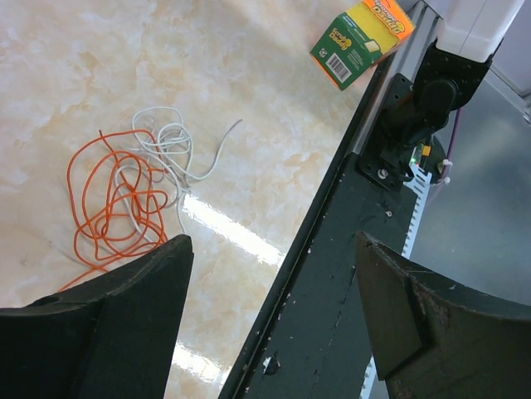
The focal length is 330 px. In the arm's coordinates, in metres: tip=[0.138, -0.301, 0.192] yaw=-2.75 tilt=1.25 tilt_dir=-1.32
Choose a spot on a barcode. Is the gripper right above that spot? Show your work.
Barcode: at (334, 62)
Going straight down, the gripper lands at: (200, 281)
Gap right in the picture ≈ 0.148 m
Gap up in the picture ≈ 0.284 m
Picture right, in the arm's axes = (cos(yaw), sin(yaw)) = (cos(-2.75), sin(-2.75)) = (-0.924, -0.382)
Picture up, in the arm's axes = (-sin(yaw), cos(yaw)) = (0.382, -0.924)
Move = gap right × picture right + gap up × picture up = 0.148 × (-0.924, -0.382) + 0.284 × (0.382, -0.924) = (-0.028, -0.319) m
Target = tip + move = (0.138, -0.301) + (-0.028, -0.319) = (0.110, -0.620) m
Distance to move = √((-0.028)² + (-0.319)²) = 0.320 m
Lined up (within 0.02 m)? 0.320 ≥ 0.02, so no
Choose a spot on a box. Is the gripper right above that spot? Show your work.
Box: at (366, 33)
Going straight down, the gripper lands at: (200, 281)
Gap right in the picture ≈ 0.166 m
Gap up in the picture ≈ 0.297 m
Picture right, in the arm's axes = (cos(yaw), sin(yaw)) = (cos(-2.75), sin(-2.75)) = (-0.924, -0.382)
Picture up, in the arm's axes = (-sin(yaw), cos(yaw)) = (0.382, -0.924)
Move = gap right × picture right + gap up × picture up = 0.166 × (-0.924, -0.382) + 0.297 × (0.382, -0.924) = (-0.040, -0.338) m
Target = tip + move = (0.138, -0.301) + (-0.040, -0.338) = (0.098, -0.639) m
Distance to move = √((-0.040)² + (-0.338)²) = 0.340 m
Lined up (within 0.02 m)? 0.340 ≥ 0.02, so no
